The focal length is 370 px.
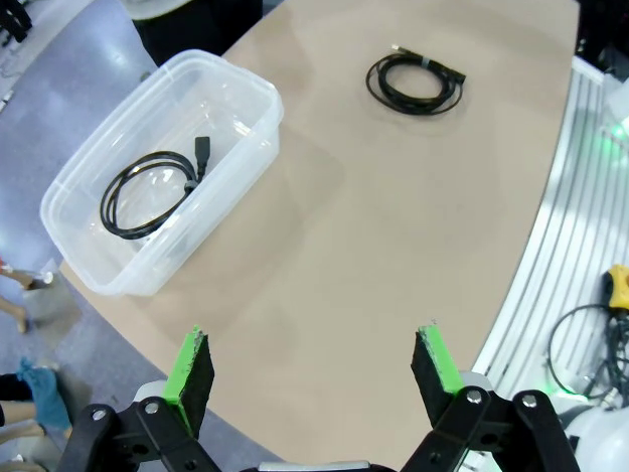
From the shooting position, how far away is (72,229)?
447 mm

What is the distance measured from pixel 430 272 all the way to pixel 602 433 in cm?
31.7

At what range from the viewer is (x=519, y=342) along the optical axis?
54.4 centimetres

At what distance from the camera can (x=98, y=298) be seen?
0.48m

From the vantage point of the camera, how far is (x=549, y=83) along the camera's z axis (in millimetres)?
547

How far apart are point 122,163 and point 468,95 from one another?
566 millimetres

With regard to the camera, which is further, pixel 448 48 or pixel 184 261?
pixel 448 48

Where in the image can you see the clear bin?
(263, 115)

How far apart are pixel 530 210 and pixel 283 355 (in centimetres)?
40.0

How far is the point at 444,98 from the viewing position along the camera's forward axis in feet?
1.72

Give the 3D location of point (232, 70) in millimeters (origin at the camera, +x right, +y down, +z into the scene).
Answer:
(-109, -221, 447)

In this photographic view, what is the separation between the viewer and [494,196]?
0.48 meters

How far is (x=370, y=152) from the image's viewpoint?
516mm

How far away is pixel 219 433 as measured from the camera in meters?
1.21

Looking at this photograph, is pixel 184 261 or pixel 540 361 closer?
pixel 184 261

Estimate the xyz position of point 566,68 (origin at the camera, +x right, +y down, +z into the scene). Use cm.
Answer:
(51.0, -34.2, 56.0)

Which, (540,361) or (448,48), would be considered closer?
(540,361)

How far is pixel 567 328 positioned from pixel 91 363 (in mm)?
1687
